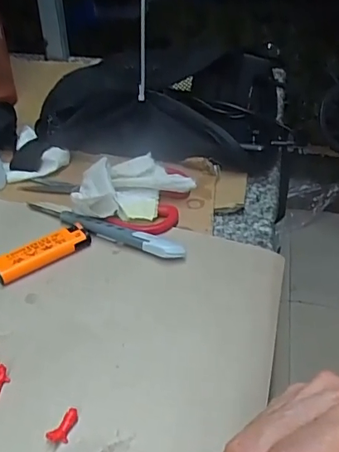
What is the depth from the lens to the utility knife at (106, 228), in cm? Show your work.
Edge pixels: (28, 202), (185, 257)
True size parallel to the image plane ≈ 14.3 cm
Apparent size = √((185 - 28)² + (257 - 202)²) = 166 px
Focal length ≈ 480 px
Depth = focal length × true size / apparent size = 480 × 14.3 / 166 = 41.3 cm
